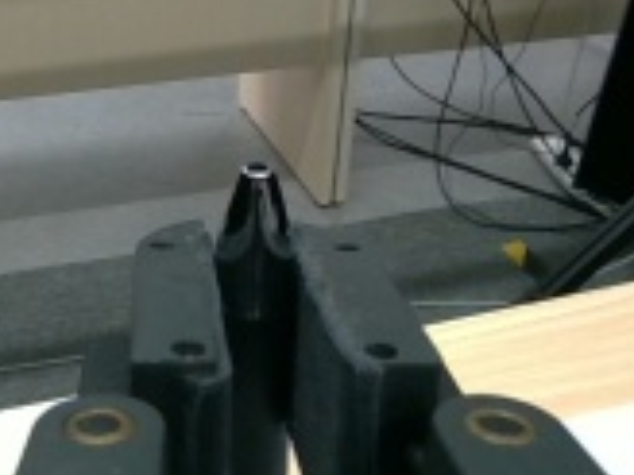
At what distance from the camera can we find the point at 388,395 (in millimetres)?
78

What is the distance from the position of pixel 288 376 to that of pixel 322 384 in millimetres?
18

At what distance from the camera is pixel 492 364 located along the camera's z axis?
1.481 feet

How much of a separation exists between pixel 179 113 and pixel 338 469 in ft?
7.143

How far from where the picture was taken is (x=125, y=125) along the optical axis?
6.952 feet

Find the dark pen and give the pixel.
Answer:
(249, 411)

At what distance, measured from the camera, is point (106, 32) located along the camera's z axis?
4.750 feet

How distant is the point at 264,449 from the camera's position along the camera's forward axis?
108 mm

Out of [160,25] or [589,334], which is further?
[160,25]

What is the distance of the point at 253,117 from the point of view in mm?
2144

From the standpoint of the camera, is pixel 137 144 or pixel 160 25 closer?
pixel 160 25

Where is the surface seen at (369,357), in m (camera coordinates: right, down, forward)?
(0.004, 0.011, 0.079)

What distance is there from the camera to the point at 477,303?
5.176ft

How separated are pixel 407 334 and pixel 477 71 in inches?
83.66

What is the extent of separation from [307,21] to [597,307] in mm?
1190

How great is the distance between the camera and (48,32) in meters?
1.405

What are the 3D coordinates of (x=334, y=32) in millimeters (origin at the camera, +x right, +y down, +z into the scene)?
(27, -391, 1622)

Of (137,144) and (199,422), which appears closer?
(199,422)
